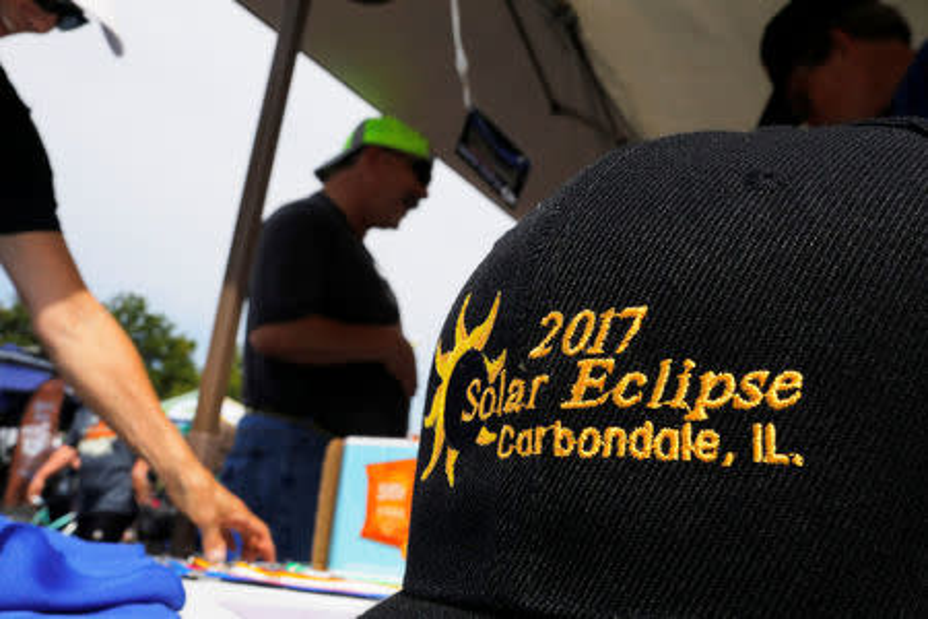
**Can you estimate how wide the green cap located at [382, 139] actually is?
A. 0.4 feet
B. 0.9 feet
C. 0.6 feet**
C

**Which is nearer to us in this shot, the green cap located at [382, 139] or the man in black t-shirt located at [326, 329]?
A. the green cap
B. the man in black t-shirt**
B

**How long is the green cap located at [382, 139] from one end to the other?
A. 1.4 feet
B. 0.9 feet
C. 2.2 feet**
B

